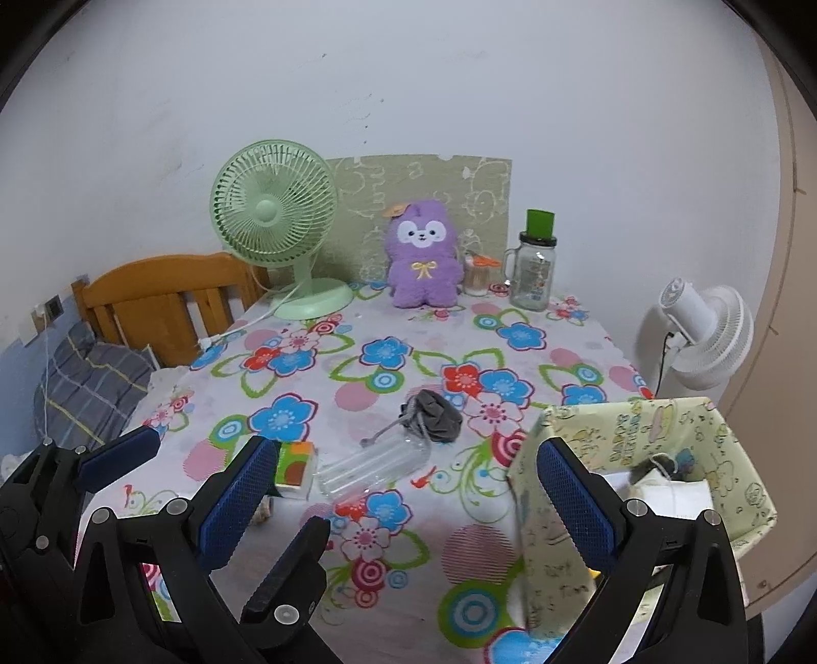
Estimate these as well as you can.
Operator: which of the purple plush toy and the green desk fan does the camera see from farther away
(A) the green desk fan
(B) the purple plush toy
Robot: (B)
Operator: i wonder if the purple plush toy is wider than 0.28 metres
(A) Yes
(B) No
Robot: (B)
